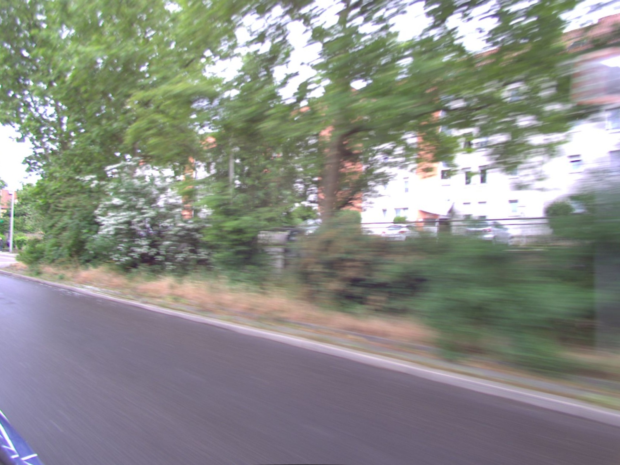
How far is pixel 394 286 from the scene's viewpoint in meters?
5.76

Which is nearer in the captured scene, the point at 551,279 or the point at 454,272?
the point at 454,272

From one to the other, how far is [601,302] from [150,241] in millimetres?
10429

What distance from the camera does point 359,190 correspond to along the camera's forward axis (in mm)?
12619

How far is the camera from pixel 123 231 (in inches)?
407

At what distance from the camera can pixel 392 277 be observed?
18.6ft

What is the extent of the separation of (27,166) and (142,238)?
12.2m

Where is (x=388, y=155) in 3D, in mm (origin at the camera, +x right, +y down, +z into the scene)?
(2645, -2519, 13124)

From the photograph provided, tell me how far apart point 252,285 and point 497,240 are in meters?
4.79

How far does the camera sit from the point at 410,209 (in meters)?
34.3

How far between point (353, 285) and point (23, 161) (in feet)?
63.6

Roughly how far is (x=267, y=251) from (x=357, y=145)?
3.14 metres

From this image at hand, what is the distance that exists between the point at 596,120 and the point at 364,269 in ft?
12.3

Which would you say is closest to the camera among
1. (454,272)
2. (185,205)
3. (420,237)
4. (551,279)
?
(454,272)

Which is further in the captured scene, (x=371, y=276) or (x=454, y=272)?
(x=371, y=276)

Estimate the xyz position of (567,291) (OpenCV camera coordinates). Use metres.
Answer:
(2.67, 0.60, 4.05)

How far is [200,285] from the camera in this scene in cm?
885

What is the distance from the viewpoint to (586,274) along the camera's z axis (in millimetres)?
4213

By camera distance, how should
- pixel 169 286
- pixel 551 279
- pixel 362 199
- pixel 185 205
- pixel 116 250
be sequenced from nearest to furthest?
pixel 551 279 → pixel 169 286 → pixel 185 205 → pixel 116 250 → pixel 362 199

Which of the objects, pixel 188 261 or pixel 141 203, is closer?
pixel 188 261

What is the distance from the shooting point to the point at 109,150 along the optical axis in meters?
16.0

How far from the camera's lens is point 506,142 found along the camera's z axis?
8.05m

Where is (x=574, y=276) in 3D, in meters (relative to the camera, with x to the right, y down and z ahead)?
(3.17, 0.51, 4.69)
